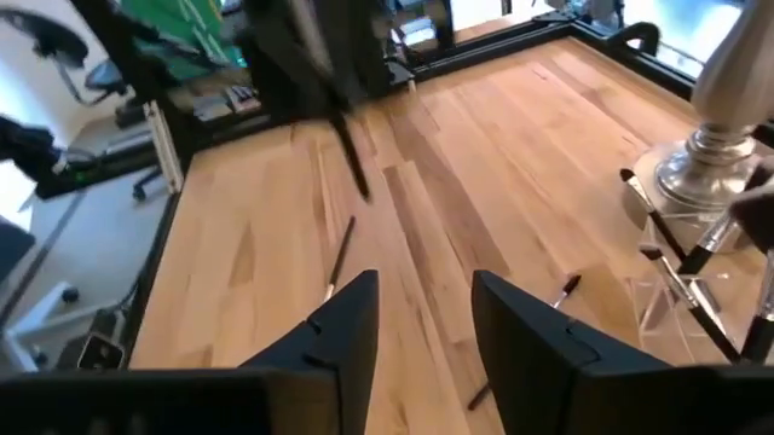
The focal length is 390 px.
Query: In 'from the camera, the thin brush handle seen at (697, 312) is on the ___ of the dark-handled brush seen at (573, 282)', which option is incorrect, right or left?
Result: left
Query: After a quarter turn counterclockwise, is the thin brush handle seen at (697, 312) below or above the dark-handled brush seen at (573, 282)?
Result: above
